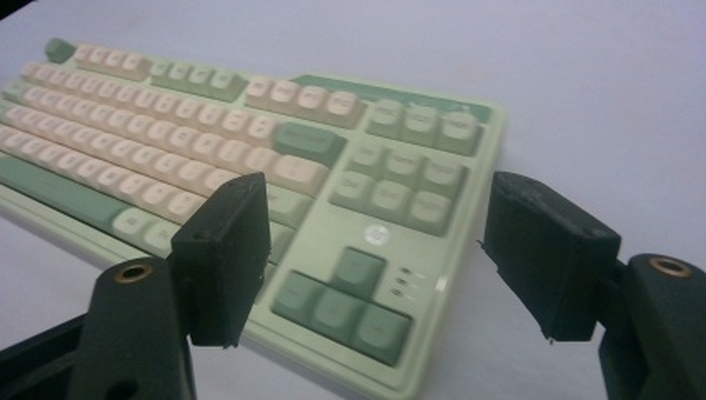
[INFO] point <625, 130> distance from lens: 8.2 inches.
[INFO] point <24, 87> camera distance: 10.7 inches.
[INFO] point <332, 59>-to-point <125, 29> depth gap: 3.4 inches.
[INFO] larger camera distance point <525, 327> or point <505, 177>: Point <525, 327>.
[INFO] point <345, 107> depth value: 7.7 inches.
